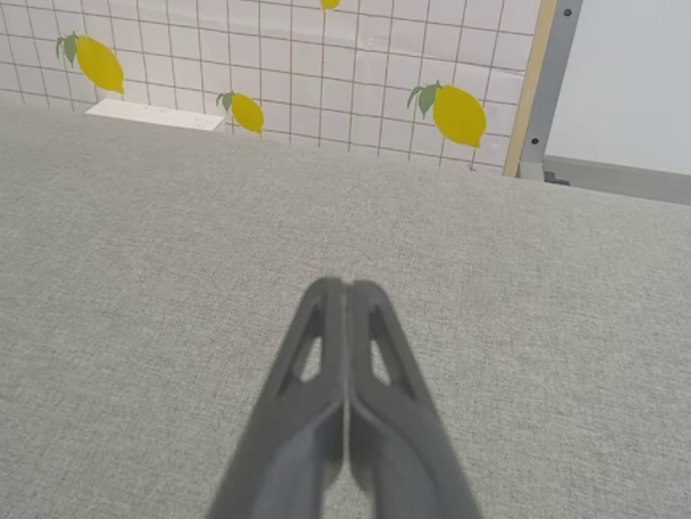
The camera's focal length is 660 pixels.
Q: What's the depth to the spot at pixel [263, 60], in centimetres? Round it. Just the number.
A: 99
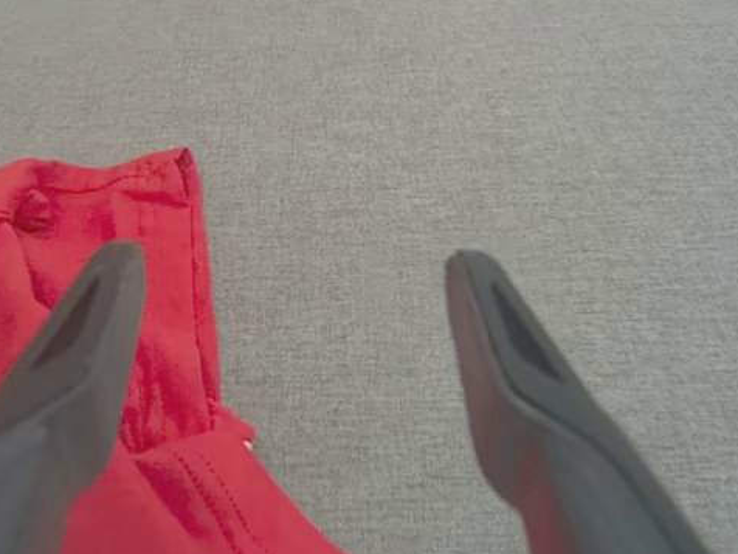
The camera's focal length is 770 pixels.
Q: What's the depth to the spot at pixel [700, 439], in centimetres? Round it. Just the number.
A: 22
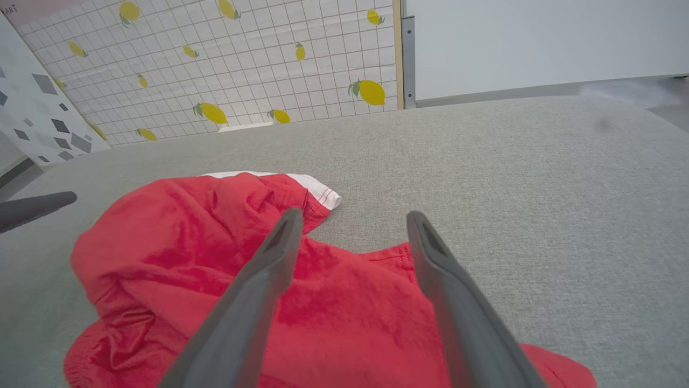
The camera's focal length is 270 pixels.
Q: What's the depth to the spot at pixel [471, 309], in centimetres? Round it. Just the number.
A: 7
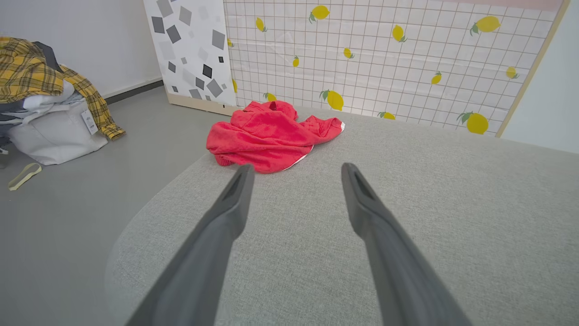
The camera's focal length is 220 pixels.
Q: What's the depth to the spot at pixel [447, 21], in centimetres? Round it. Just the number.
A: 75
